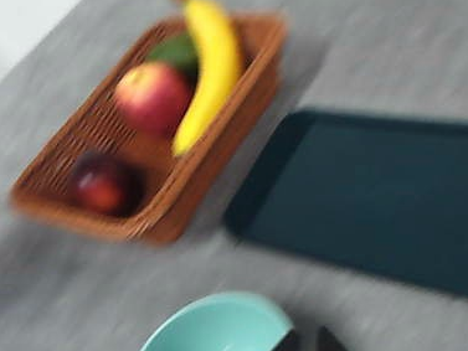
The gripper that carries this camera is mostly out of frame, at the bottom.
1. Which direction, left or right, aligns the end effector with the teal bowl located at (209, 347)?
left
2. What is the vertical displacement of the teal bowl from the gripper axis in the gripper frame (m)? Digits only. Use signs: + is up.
-0.166
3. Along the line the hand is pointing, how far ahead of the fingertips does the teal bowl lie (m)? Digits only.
0.239
